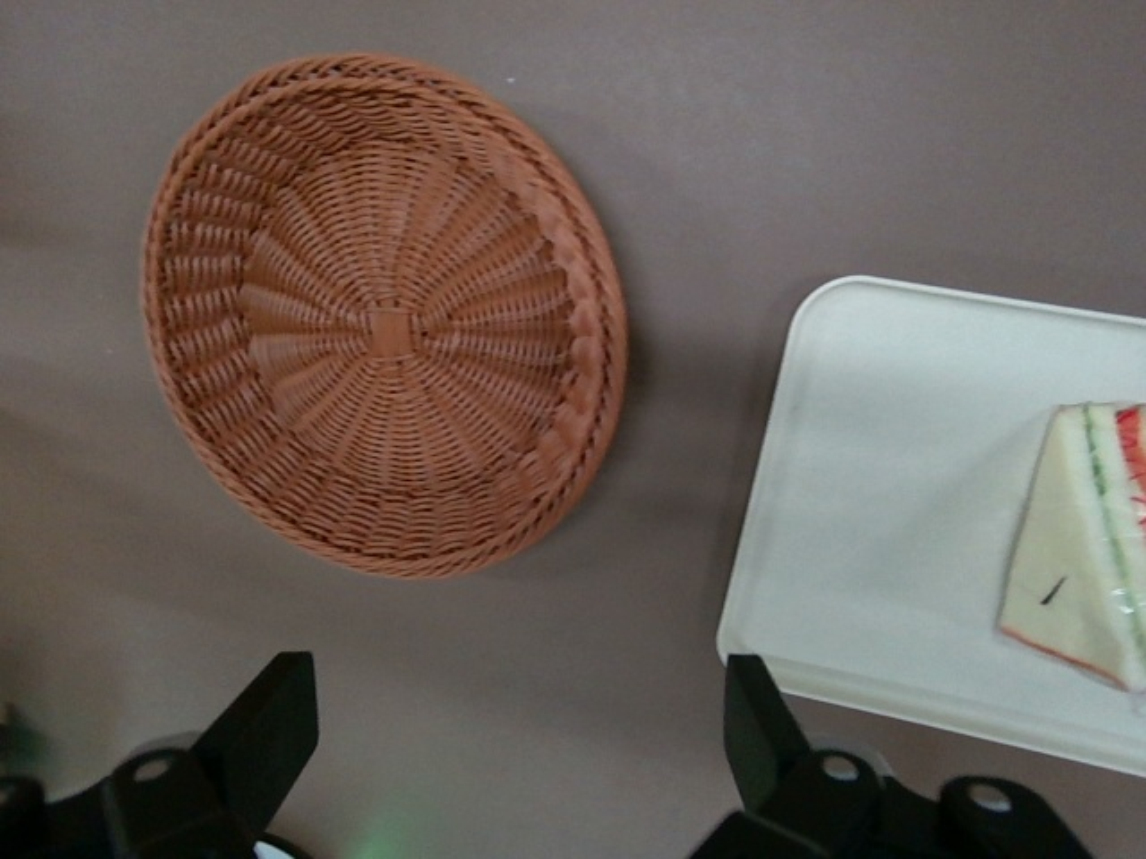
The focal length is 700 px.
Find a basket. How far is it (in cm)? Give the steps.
Location: (384, 308)
Opposite edges: (384, 56), (384, 573)
Span in the image = 573 - 56 = 517 px
True span: about 28.7 cm
Distance = focal length * true span / span in the image = 700 * 28.7 / 517 = 38.9 cm
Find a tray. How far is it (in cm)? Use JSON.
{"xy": [917, 392], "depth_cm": 38.6}
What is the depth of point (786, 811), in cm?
9.2
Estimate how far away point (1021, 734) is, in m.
0.432
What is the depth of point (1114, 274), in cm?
35.1
